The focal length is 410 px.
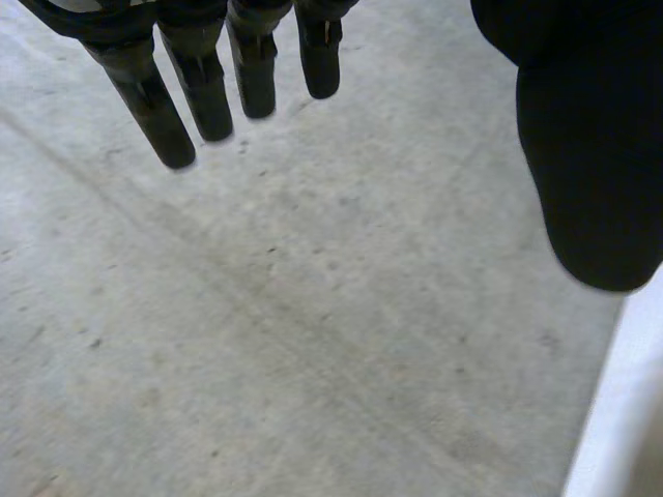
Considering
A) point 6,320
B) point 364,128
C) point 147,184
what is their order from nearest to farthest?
point 6,320, point 147,184, point 364,128

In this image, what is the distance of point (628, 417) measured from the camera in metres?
0.418

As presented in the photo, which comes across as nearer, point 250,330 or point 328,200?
point 250,330

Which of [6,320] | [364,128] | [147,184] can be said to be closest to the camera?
[6,320]

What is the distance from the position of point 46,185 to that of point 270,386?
0.381 metres

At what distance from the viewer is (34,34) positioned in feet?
2.091

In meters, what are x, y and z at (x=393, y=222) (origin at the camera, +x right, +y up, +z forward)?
(0.085, 0.042, 0.574)

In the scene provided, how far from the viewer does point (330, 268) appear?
0.522 meters

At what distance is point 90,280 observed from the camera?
46.1 centimetres

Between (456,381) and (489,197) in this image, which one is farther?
(489,197)

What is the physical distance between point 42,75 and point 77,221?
10.84 inches

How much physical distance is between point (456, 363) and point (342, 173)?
30.7 cm

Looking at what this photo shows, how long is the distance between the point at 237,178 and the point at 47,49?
38.2cm

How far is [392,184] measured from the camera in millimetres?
609

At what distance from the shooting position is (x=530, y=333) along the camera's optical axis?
20.64 inches

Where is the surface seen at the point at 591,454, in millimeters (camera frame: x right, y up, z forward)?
(279, -219, 435)

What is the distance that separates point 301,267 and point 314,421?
0.600 ft

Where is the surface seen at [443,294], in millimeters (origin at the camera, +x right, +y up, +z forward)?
(145, -56, 531)

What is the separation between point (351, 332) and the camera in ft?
1.586

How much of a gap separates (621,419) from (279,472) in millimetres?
361

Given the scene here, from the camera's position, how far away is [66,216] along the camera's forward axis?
0.494m

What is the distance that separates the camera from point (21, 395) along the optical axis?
39.4 cm
